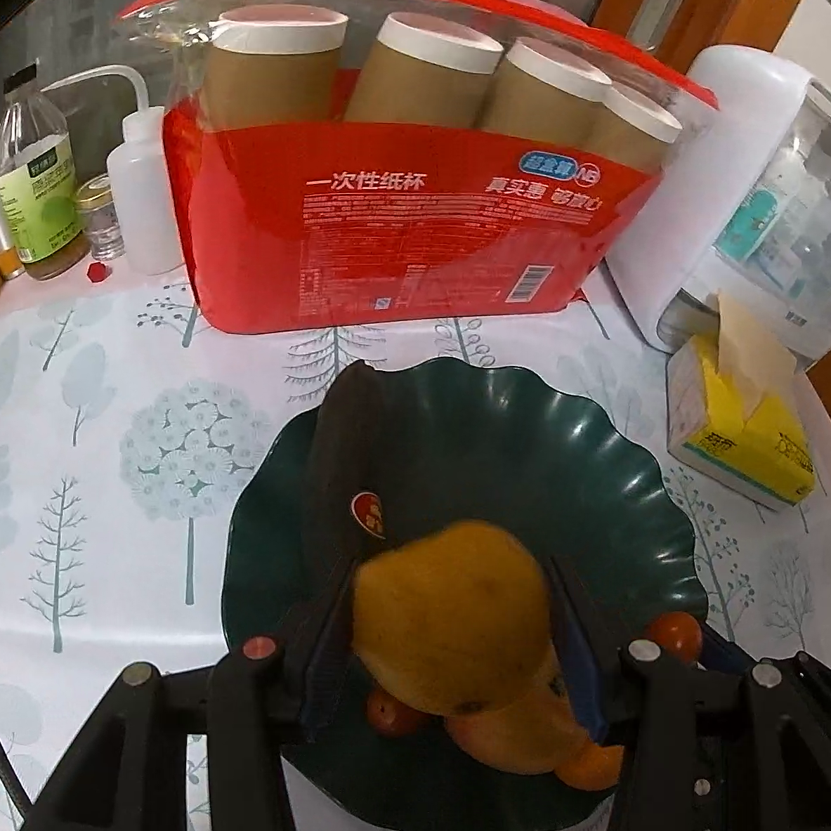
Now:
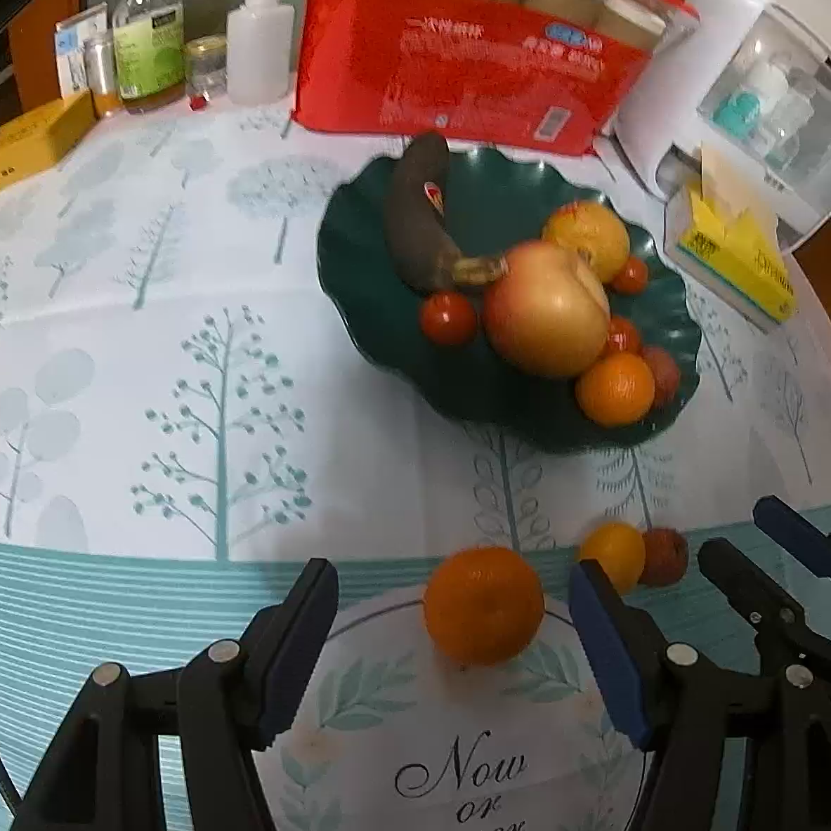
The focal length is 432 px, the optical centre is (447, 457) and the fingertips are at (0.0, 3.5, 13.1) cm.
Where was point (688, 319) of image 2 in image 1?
[695, 580]
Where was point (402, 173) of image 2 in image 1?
[318, 471]
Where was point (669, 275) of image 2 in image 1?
[676, 524]
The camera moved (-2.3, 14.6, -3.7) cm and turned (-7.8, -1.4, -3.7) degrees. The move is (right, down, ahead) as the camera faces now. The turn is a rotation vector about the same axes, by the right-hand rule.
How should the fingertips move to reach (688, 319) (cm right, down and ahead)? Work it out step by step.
Same point in image 1: (695, 580)
Lens distortion: too large to triangulate
Estimated depth ≈ 24.8 cm
Right of the camera ≈ 16.2 cm
Down from the camera ≈ -9.3 cm
Offset = (right, down, depth) - fingertips = (16.2, -9.3, 24.8) - (0.0, 3.5, 13.1) = (16.2, -12.8, 11.7) cm
Would closing now pinch that exact spot? no
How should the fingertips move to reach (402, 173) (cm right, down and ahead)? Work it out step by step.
Same point in image 1: (318, 471)
Lens distortion: too large to triangulate
Estimated depth ≈ 21.5 cm
Right of the camera ≈ -2.7 cm
Down from the camera ≈ -16.9 cm
Offset = (right, down, depth) - fingertips = (-2.7, -16.9, 21.5) - (0.0, 3.5, 13.1) = (-2.7, -20.4, 8.4) cm
Would closing now pinch that exact spot? no
